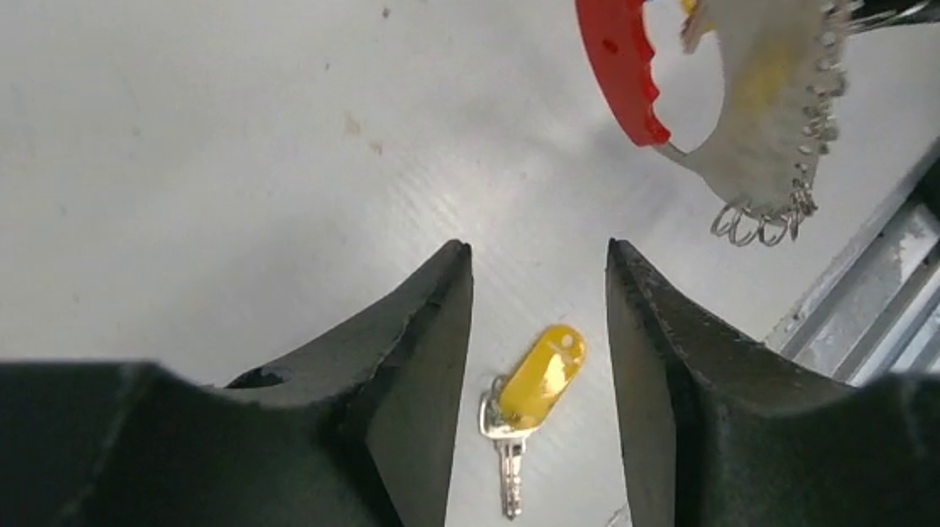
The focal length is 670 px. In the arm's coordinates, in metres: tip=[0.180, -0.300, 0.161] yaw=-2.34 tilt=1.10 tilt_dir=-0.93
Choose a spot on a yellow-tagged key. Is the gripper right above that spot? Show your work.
Yellow-tagged key: pixel (550, 365)
Going straight down, the gripper lands at: (446, 274)
Offset right in the picture ≈ 0.045 m
Offset up in the picture ≈ -0.038 m
Picture right, in the arm's axes = (cos(yaw), sin(yaw)) = (cos(-2.34), sin(-2.34)) = (-0.696, -0.718)
Picture up, in the arm's axes = (-sin(yaw), cos(yaw)) = (0.718, -0.696)
Move = offset right × picture right + offset up × picture up = 0.045 × (-0.696, -0.718) + (-0.038) × (0.718, -0.696) = (-0.059, -0.006) m
Target = tip + move = (0.180, -0.300) + (-0.059, -0.006) = (0.121, -0.306) m
Length of the move = √((-0.059)² + (-0.006)²) = 0.059 m
Lined up (within 0.02 m)? 0.059 ≥ 0.02, so no
